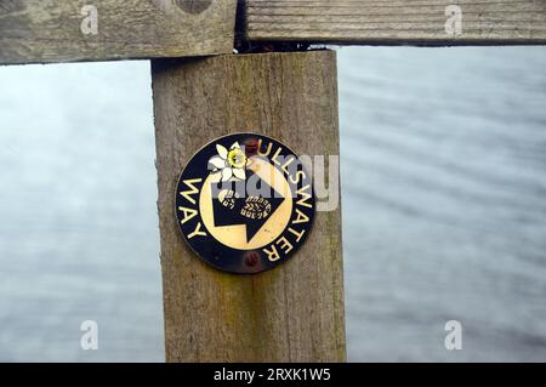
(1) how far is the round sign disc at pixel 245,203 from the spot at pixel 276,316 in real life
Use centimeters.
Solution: 6.3
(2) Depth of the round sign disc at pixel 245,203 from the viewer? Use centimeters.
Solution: 87.6
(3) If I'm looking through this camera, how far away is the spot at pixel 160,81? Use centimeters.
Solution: 87.1
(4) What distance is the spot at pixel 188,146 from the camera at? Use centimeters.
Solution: 86.8
